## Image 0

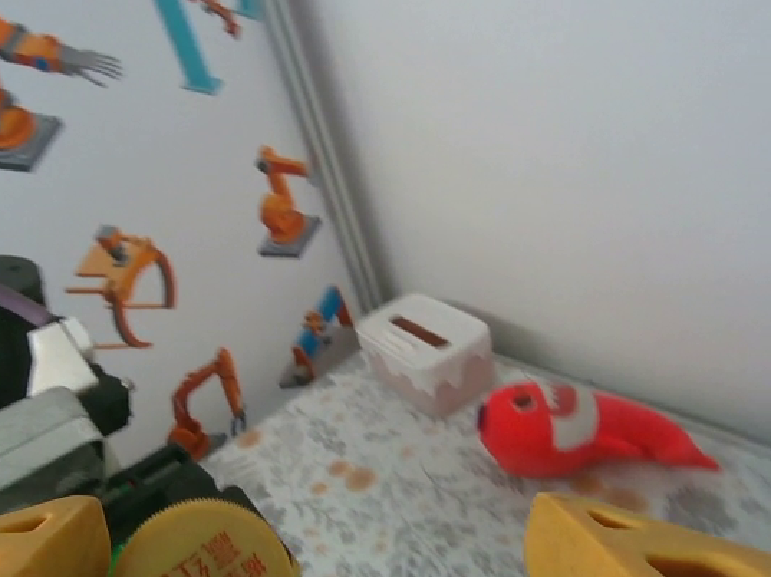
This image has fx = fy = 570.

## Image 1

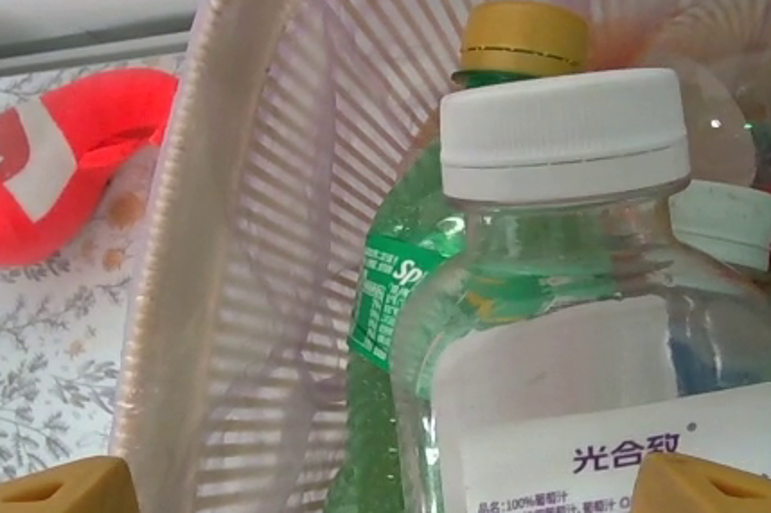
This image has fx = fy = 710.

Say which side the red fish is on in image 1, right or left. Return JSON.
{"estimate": "left"}
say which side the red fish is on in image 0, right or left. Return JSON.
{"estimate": "right"}
